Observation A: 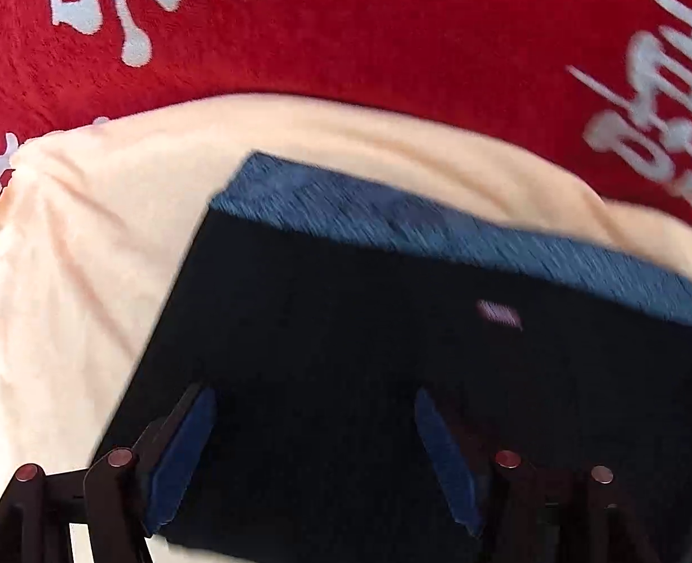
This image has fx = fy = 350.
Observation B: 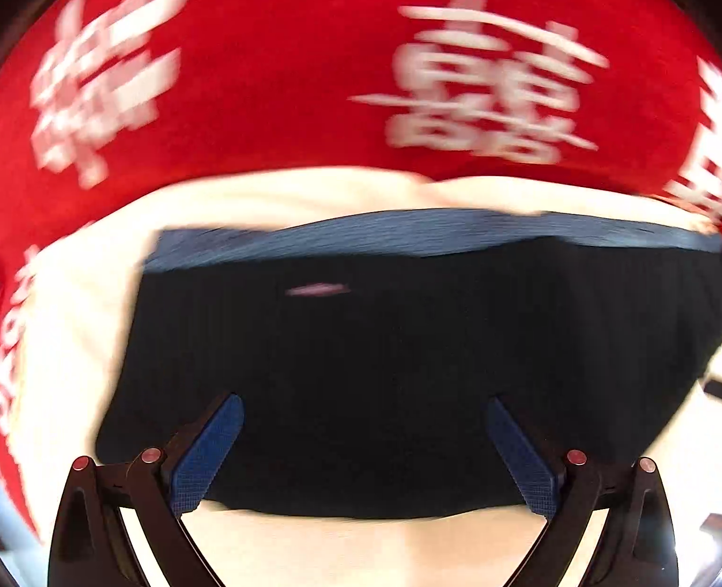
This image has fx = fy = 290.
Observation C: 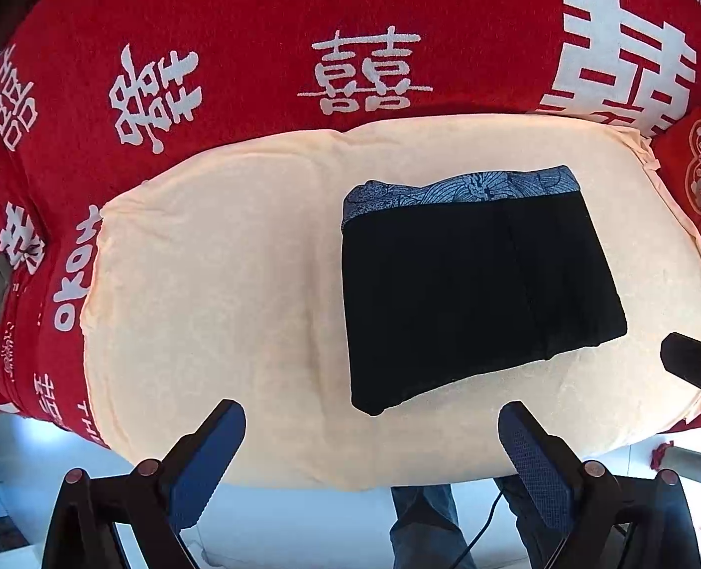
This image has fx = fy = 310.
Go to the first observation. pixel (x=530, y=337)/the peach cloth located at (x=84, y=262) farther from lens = peach cloth located at (x=84, y=262)
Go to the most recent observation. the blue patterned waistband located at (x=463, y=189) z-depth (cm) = 28.4
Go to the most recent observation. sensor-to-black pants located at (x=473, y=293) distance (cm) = 25.6
